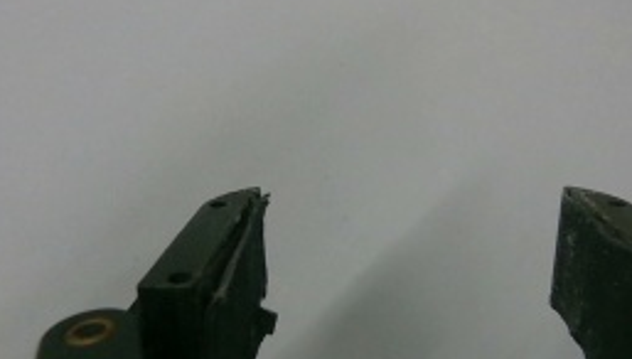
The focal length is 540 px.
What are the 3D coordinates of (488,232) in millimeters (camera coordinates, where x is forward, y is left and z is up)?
(147, -49, -15)

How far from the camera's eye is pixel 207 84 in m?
0.178

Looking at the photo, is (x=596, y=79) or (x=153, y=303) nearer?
(x=153, y=303)

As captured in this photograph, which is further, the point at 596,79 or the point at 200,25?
the point at 200,25

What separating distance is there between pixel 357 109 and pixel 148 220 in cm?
7.1

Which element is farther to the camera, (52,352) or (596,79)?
(596,79)

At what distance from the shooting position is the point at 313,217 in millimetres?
155

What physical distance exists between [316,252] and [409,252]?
0.086ft

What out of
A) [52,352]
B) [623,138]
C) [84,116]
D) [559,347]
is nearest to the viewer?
[52,352]

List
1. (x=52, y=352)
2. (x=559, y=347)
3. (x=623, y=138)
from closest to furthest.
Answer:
(x=52, y=352) < (x=559, y=347) < (x=623, y=138)

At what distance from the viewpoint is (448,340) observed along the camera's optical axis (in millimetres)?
136

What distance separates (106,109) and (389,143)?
0.091 m

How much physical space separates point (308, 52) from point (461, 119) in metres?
0.055

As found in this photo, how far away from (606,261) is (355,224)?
8.2 centimetres

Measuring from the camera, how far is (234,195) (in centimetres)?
9.8

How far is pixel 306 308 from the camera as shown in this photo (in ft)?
0.474

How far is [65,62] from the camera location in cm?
18.9

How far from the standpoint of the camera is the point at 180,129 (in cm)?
17.2

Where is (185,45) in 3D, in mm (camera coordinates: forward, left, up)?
(187, 44, 45)

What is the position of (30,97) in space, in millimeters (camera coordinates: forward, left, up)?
(184, 92, 27)

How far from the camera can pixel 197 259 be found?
0.076 m

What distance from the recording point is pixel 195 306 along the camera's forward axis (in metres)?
0.069

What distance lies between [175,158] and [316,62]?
2.14 inches
